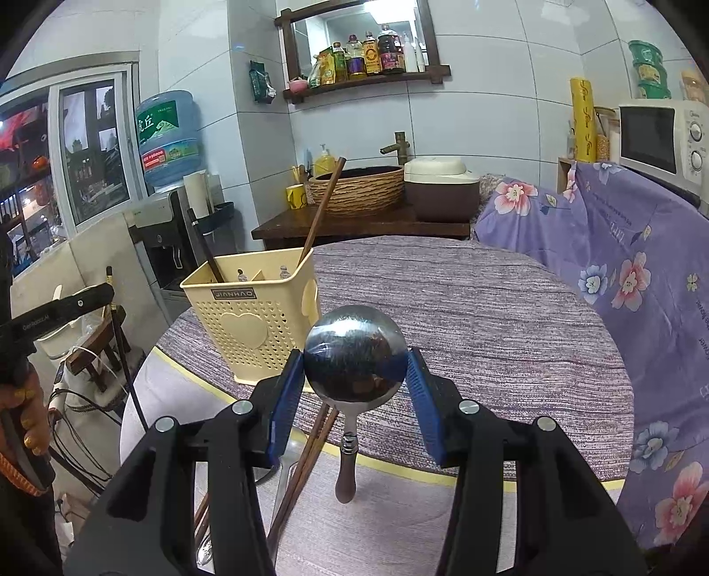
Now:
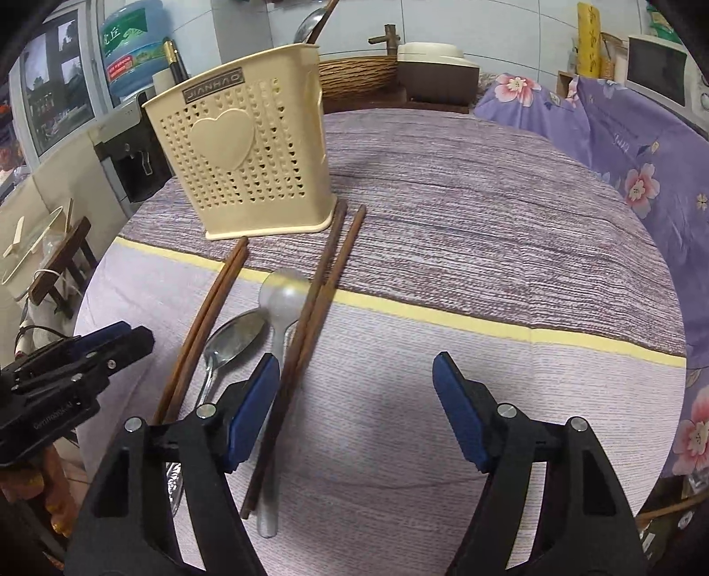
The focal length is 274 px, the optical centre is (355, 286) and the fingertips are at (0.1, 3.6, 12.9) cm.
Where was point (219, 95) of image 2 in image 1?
[239, 302]
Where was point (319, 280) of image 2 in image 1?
[314, 436]
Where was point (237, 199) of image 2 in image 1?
[258, 364]
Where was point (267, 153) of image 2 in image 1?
[278, 343]
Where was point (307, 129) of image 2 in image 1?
[304, 331]
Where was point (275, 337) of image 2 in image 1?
[283, 470]
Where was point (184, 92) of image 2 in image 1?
[213, 291]
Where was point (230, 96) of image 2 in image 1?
[247, 304]
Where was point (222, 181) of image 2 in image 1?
[246, 351]
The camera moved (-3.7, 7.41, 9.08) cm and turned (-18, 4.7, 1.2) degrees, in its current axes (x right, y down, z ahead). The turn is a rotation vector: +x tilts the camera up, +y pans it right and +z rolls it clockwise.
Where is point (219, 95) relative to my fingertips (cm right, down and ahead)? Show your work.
In image 1: (239, 302)
Lens distortion: too large to triangulate
Depth ≈ 13.7 cm
Right of the camera ≈ -9.4 cm
Down from the camera ≈ -13.2 cm
Offset = (right, down, depth) − fingertips = (-9.4, -13.2, 13.7) − (0.1, 3.6, 12.9) = (-9.5, -16.8, 0.8) cm
Between the fingers? no
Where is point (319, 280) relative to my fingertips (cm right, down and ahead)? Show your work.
In image 1: (314, 436)
Lens distortion: too large to triangulate
Depth ≈ 18.2 cm
Right of the camera = (x − centre x) × depth / focal length = (319 − 355) × 18.2 / 274 = -2.4 cm
Down from the camera = (y − centre y) × depth / focal length = (280 − 286) × 18.2 / 274 = -0.4 cm
Offset = (right, down, depth) − fingertips = (-2.4, -0.4, 18.2) − (0.1, 3.6, 12.9) = (-2.5, -4.0, 5.3) cm
Between the fingers? no
